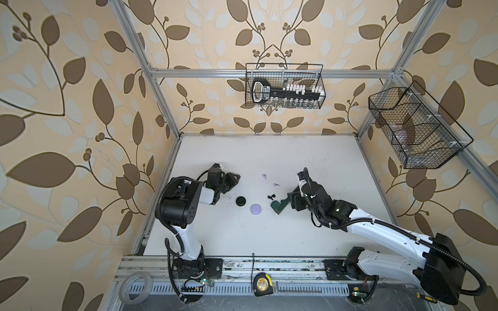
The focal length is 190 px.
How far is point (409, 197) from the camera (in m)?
0.870
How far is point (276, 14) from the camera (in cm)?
76.2
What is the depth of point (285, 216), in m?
0.904
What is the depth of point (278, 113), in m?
1.132
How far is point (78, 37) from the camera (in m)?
0.600
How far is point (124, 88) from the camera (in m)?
0.786
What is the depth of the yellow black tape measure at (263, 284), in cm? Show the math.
Physical size: about 7.4 cm
Edge pixels: (253, 284), (273, 284)
Apparent size = 273 - 253 = 20 px
Depth = focal length * physical size / apparent size = 190 * 7.4 / 20 = 70.3 cm
